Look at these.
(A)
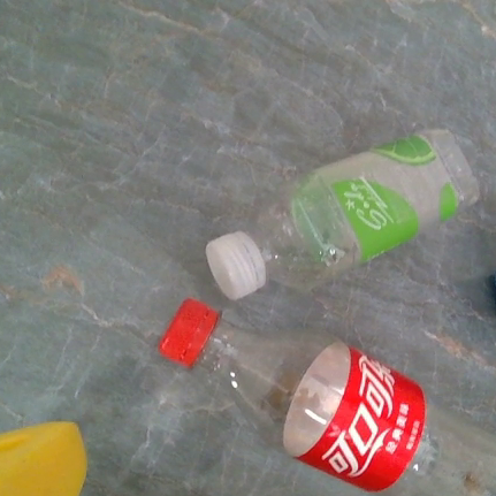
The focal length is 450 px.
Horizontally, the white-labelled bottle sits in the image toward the right.
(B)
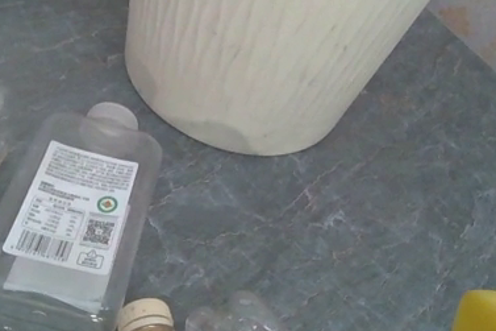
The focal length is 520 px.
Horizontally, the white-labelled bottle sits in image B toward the left.
